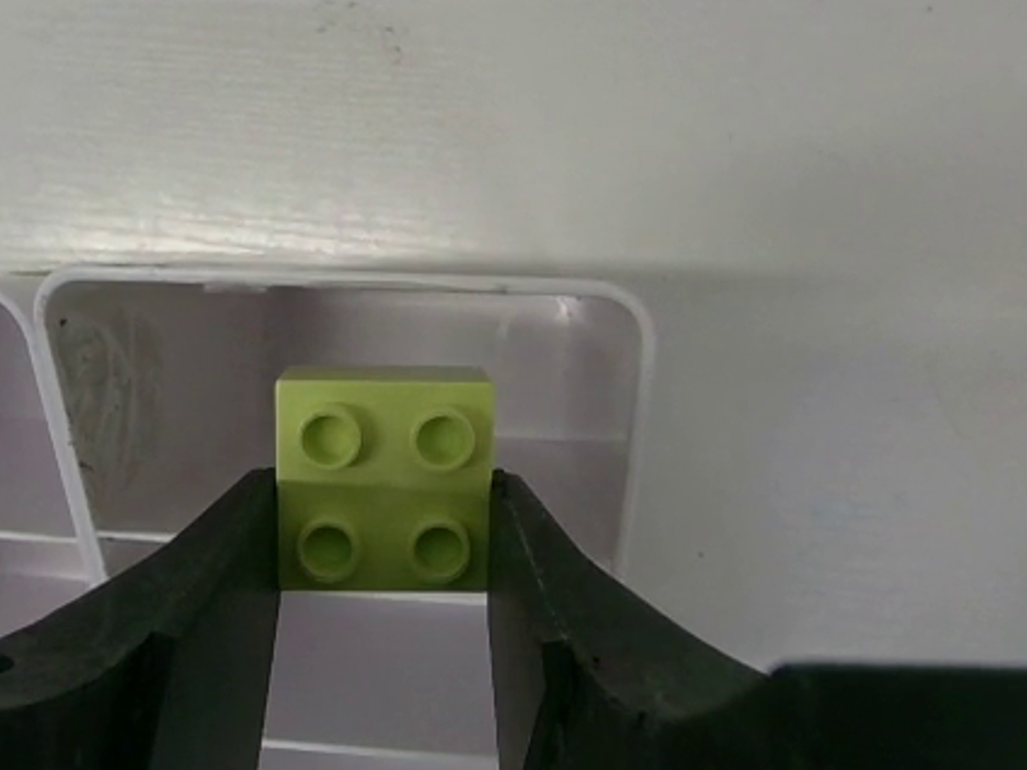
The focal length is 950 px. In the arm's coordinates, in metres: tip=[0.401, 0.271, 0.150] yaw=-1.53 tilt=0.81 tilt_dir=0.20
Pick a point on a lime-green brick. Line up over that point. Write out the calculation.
Lime-green brick: at (386, 468)
Going straight down, the gripper lands at: (383, 497)
Offset right in the picture ~ 0.002 m
Offset up in the picture ~ 0.007 m
Picture right, in the arm's axes = (cos(yaw), sin(yaw)) = (cos(-1.53), sin(-1.53)) = (0.041, -0.999)
Picture up, in the arm's axes = (-sin(yaw), cos(yaw)) = (0.999, 0.041)
Move = offset right * picture right + offset up * picture up = 0.002 * (0.041, -0.999) + 0.007 * (0.999, 0.041) = (0.007, -0.002) m
Goal = tip + move = (0.401, 0.271) + (0.007, -0.002) = (0.408, 0.269) m
Distance to move = sqrt(0.007**2 + (-0.002)**2) = 0.007 m
Lined up already (within 0.02 m)? 0.007 < 0.02, so yes
